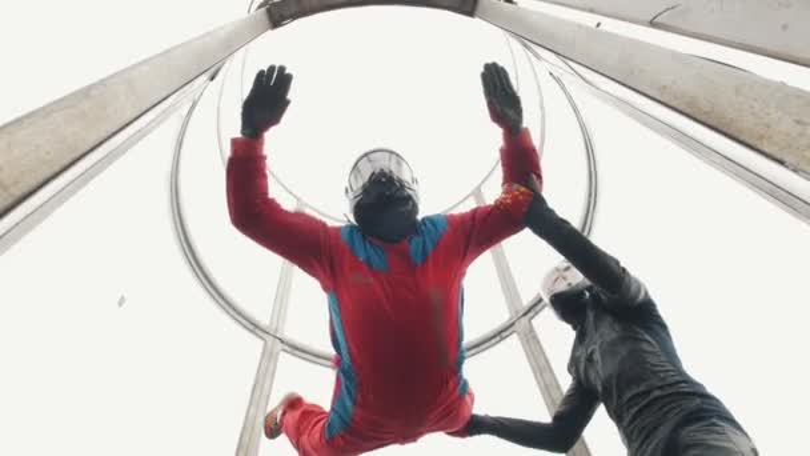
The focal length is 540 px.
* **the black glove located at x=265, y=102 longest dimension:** 0.2 meters
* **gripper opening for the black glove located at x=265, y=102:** 0.1 meters
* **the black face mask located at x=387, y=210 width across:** 0.2 meters
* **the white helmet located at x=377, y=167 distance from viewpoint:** 1.7 meters
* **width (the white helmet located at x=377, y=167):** 0.2 meters
